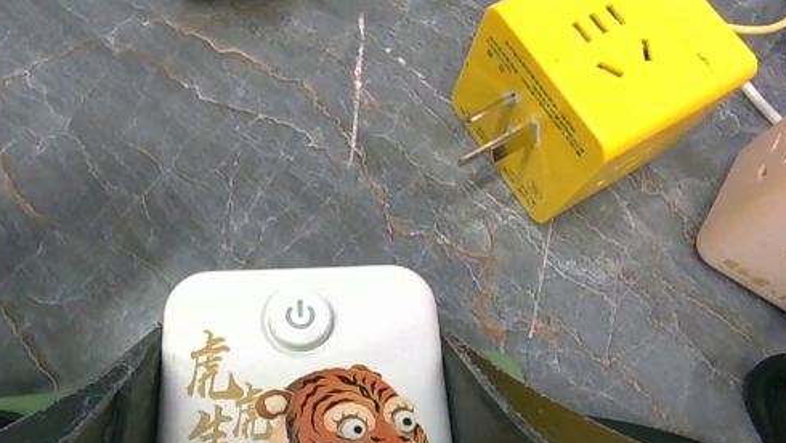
Suppose a robot drags the yellow cube adapter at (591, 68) a little to the right. Relative to the image, is that toward the centre or away from the centre?
Answer:
away from the centre
On a mirror-reversed display of this view, which side of the power button at (297, 317) would the yellow cube adapter show up on, left or right?
Answer:
left
Ranking the objects by how close they appear to the image's bottom edge, closest first, does the power button at (297, 317) rank above the yellow cube adapter?
Answer:
yes
